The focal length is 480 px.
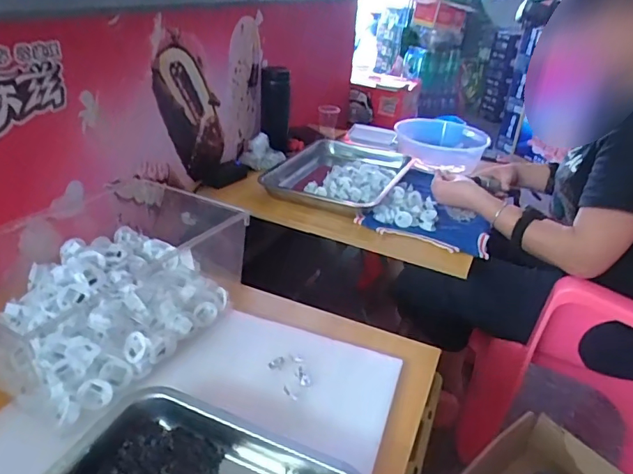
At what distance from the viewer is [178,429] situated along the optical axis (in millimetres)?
504

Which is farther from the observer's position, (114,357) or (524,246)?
(524,246)

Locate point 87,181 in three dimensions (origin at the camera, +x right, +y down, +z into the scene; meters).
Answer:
(-0.386, -0.093, 0.804)

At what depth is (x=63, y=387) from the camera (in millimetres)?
512

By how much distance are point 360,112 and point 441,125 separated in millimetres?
413

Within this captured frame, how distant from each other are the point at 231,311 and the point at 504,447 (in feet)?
1.57

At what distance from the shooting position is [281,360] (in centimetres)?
60.2

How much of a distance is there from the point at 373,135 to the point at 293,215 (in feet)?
1.41

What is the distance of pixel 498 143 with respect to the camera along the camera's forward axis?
8.005 feet

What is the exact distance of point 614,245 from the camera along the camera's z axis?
2.561 ft

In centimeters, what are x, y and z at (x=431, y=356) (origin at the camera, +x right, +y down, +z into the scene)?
(15.7, 16.2, 64.6)

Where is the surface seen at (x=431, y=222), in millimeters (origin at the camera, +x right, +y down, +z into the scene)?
(230, -30, 958)

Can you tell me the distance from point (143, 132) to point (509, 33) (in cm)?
200.4

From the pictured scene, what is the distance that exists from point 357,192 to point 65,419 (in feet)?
2.25

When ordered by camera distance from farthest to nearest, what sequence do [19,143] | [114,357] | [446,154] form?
[446,154] > [19,143] > [114,357]

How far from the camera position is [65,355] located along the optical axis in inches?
20.55

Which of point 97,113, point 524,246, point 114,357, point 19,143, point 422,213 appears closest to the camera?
point 114,357

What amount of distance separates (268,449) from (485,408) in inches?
32.19

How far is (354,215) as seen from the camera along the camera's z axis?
951 millimetres

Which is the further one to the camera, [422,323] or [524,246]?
[422,323]

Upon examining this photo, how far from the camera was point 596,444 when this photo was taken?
3.563 ft

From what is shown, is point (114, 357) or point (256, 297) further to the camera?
point (256, 297)

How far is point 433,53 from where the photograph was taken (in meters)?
2.36
